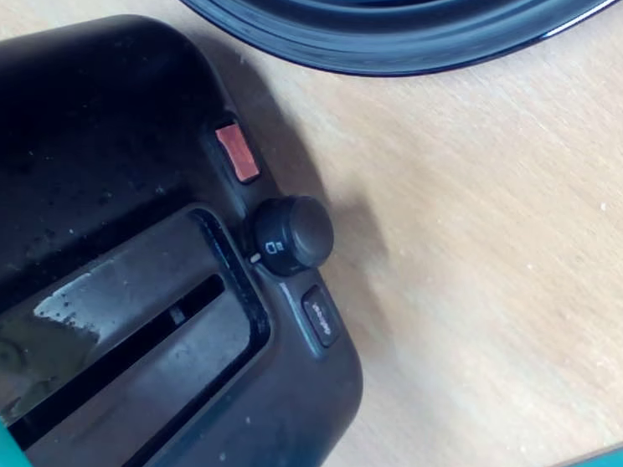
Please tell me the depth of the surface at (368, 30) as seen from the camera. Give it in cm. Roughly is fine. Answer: 27 centimetres
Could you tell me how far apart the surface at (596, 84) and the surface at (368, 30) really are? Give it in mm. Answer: 95 millimetres
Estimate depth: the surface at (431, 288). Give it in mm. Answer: 330 millimetres
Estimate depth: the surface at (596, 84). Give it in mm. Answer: 252 millimetres
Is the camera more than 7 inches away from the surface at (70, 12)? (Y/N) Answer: Y
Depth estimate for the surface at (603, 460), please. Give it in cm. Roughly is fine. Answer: 32 centimetres
